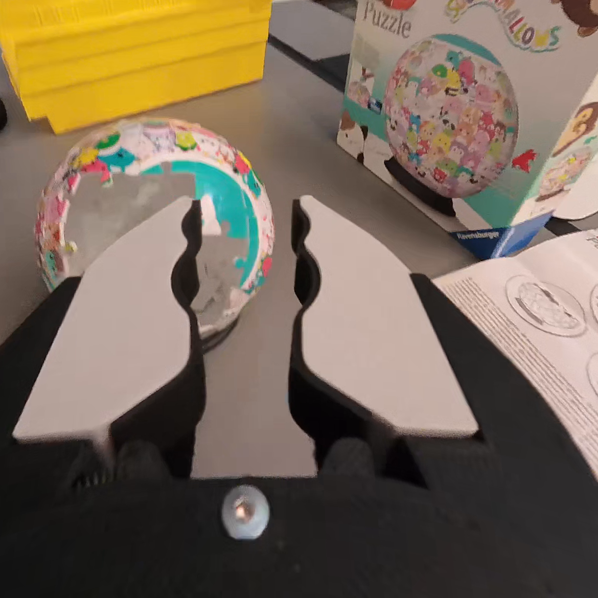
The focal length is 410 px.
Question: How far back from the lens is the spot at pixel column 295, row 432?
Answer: I'd estimate 9.5 in.

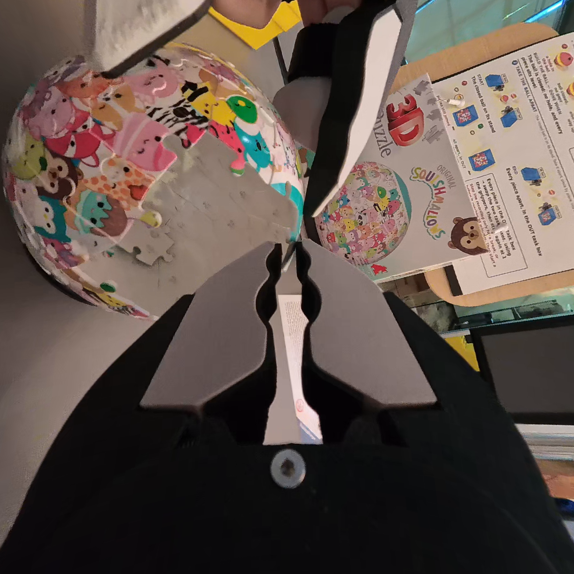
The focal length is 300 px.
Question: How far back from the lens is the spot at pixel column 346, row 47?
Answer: I'd estimate 4.5 in.

